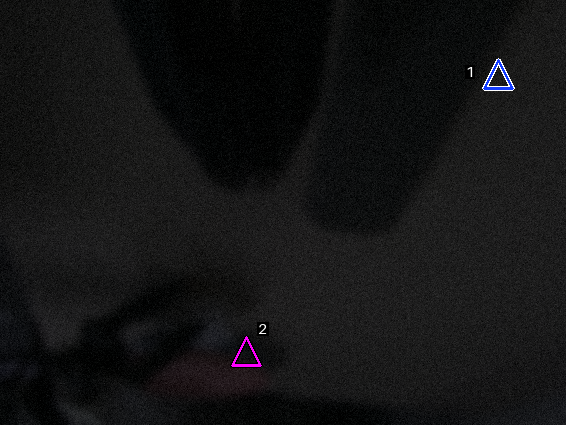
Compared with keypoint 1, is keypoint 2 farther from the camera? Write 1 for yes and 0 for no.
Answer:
1
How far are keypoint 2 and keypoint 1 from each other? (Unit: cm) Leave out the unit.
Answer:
36
